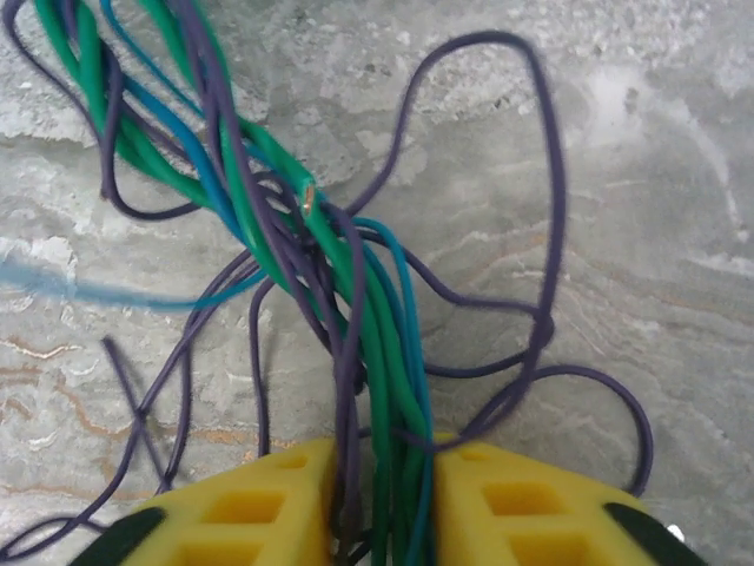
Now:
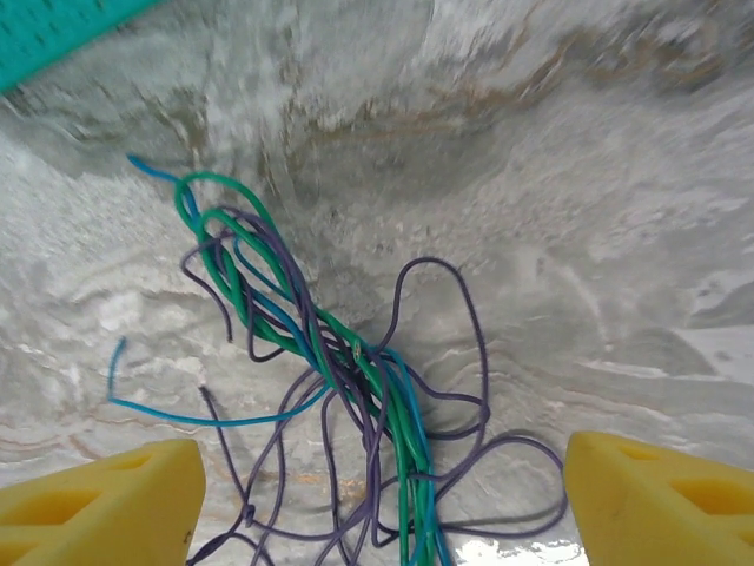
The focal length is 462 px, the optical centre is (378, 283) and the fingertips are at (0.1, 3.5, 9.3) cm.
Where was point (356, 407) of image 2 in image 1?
[306, 306]
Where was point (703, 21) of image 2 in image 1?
out of view
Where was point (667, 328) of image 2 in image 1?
out of view
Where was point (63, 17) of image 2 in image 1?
out of view
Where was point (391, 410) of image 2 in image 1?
[369, 322]
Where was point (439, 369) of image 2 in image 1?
[452, 264]
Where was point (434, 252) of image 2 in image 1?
[457, 77]
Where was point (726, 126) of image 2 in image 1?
out of view
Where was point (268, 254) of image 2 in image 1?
[160, 12]
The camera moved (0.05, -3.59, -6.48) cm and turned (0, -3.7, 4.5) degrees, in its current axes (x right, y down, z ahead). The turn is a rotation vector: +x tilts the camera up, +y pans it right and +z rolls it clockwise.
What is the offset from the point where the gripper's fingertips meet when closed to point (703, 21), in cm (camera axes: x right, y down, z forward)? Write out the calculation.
In image 1: out of view, so can't triangulate
Depth ≈ 14.6 cm
Right of the camera ≈ 10.4 cm
Down from the camera ≈ -8.4 cm
From the fingertips = (right, down, depth) − fingertips = (10.4, -8.4, 14.6) − (0.1, 3.5, 9.3) = (10.3, -11.9, 5.3) cm
If I closed now, would that point be between the fingertips? no
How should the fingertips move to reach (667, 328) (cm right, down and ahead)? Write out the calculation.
In image 1: out of view, so can't triangulate
Depth ≈ 14.4 cm
Right of the camera = (x − centre x) × depth / focal length = (667 − 378) × 14.4 / 462 = 9.0 cm
Down from the camera = (y − centre y) × depth / focal length = (328 − 283) × 14.4 / 462 = 1.4 cm
From the fingertips = (right, down, depth) − fingertips = (9.0, 1.4, 14.4) − (0.1, 3.5, 9.3) = (8.9, -2.1, 5.1) cm
If I closed now, would that point be between the fingertips? no
